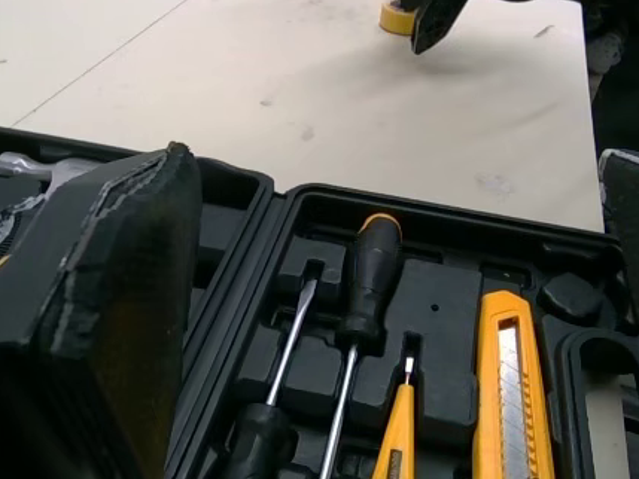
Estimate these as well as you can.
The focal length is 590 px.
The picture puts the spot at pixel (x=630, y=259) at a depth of 3.4 inches.
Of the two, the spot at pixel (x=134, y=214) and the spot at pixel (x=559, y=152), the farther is the spot at pixel (x=559, y=152).
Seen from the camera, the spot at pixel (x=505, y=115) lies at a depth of 18.0 inches.
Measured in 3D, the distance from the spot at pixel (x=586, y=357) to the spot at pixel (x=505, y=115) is 9.9 inches.
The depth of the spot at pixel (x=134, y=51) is 20.0 inches.
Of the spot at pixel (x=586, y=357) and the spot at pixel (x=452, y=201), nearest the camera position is the spot at pixel (x=586, y=357).
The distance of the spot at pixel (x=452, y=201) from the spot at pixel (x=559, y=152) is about 4.4 inches.
